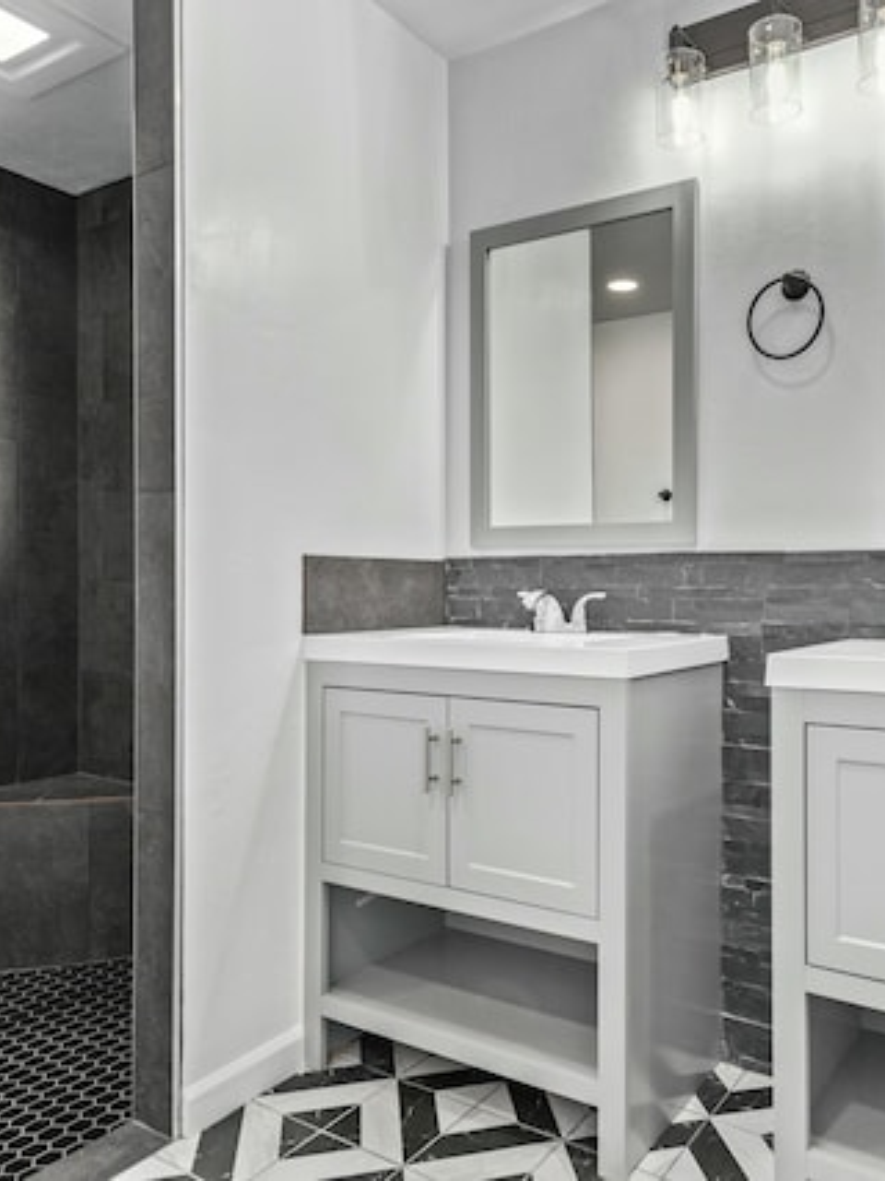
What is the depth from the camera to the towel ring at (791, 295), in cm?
210.2
